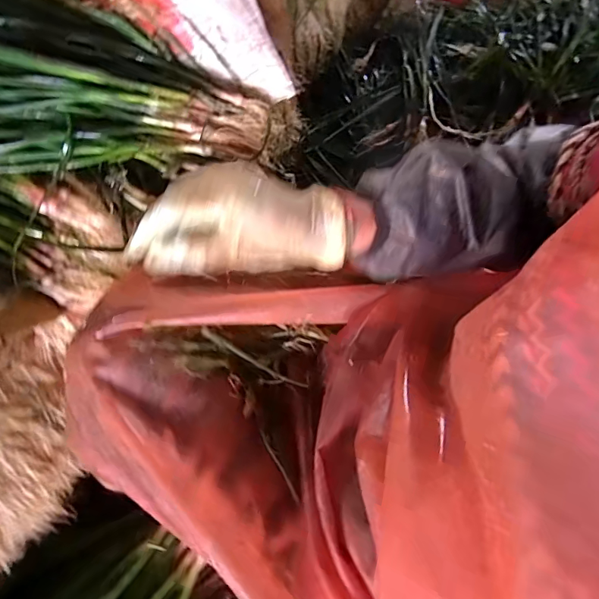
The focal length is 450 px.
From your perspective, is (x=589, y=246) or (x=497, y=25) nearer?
(x=589, y=246)

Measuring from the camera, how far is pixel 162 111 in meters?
0.499

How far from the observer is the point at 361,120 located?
78.5 cm

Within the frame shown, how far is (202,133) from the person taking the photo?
1.668 ft

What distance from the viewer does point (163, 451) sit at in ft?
1.161

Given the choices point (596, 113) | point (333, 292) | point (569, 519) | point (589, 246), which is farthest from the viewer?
point (596, 113)

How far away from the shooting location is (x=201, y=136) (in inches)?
20.06

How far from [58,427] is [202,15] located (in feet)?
1.722

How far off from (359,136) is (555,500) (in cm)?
69.4

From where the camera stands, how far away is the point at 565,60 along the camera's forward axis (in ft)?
2.397

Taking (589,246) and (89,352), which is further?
(89,352)

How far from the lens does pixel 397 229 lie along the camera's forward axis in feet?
1.104

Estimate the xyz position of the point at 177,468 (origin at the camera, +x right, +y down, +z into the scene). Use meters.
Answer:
(-0.097, 0.130, 0.353)

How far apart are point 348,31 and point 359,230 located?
932 mm

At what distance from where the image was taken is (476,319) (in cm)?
26.2

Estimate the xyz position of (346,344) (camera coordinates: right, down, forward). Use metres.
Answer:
(0.038, 0.037, 0.403)

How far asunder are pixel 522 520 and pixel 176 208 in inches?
9.86

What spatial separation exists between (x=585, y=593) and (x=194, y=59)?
589 mm

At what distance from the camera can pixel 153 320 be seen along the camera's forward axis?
372 mm

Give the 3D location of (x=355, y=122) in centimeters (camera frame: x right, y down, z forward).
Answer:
(9.6, -31.3, 78.5)

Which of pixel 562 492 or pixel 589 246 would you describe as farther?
pixel 589 246

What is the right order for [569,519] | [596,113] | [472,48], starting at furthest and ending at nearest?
[472,48] > [596,113] > [569,519]

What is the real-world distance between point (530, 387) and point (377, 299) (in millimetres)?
199
